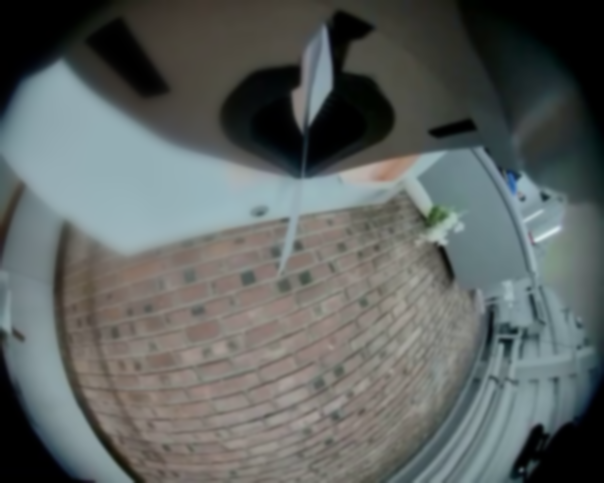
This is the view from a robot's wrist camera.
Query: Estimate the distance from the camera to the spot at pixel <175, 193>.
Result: 24cm
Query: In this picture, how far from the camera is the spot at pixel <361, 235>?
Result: 62cm
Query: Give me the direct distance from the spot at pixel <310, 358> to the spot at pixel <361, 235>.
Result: 53cm
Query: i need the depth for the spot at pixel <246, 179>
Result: 29cm
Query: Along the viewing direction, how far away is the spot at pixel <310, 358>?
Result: 39cm
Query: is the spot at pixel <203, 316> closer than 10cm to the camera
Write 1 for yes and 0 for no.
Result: 0
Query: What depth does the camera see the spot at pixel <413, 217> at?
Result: 84cm
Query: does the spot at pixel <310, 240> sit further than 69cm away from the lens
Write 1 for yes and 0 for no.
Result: 0
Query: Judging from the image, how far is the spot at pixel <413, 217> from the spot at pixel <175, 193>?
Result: 123cm
